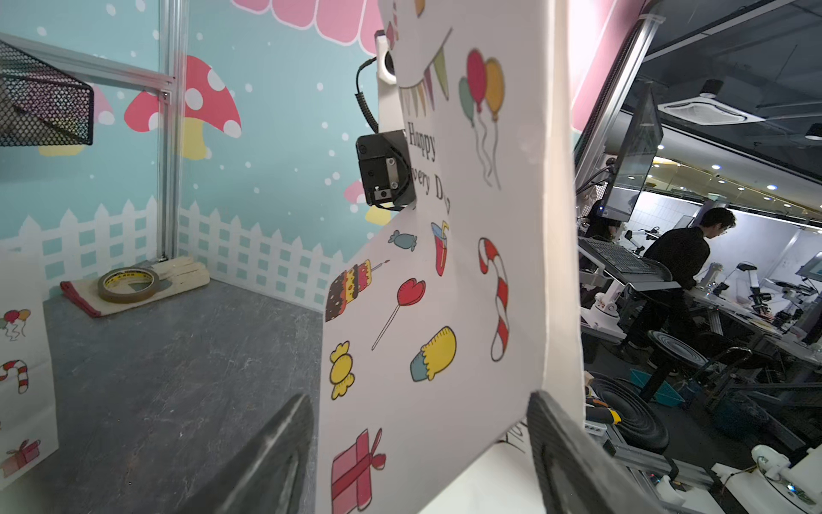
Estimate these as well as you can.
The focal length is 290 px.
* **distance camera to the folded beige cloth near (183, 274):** 728 millimeters
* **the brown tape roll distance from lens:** 615 millimeters
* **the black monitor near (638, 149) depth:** 562 millimeters
